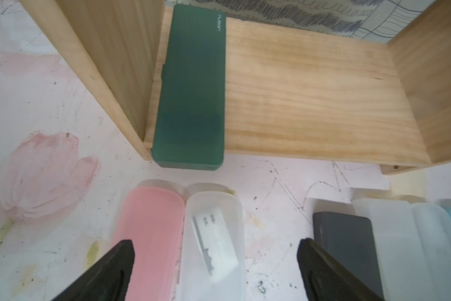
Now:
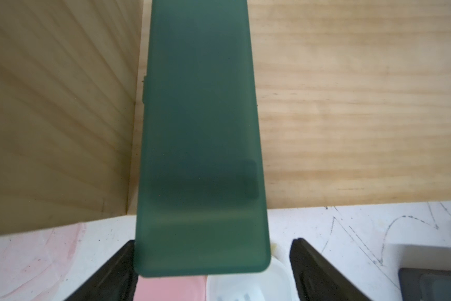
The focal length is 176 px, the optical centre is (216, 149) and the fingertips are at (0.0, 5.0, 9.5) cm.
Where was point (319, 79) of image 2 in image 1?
[266, 83]
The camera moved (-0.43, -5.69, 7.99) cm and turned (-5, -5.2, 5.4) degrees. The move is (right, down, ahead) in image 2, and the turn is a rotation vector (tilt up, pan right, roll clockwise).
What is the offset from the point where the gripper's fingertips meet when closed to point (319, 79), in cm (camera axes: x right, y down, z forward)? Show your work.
Match in image 1: (266, 83)
Lens distortion: small
Corrected for the turn = (266, 83) rotated by (5, 5.2, -5.4) degrees = (278, 57)
Shift in x = 278 - 319 = -41 px
Pixels from centre = 278 - 216 = 62 px
Depth = (focal length · move right - pixels from centre · move ahead) / shift = (176 · (-0.43) - 62 · 7.99) / (-41) = (-75.68 - 495.38) / (-41) = -571.06 / (-41) = 13.9 cm
Right of the camera ≈ 8.2 cm
Down from the camera ≈ -5.2 cm
Offset = (right, down, depth) - fingertips = (8.2, -5.2, 13.9) - (0.0, 5.0, 9.5) = (8.2, -10.2, 4.4) cm
Would the fingertips close on that exact spot? no
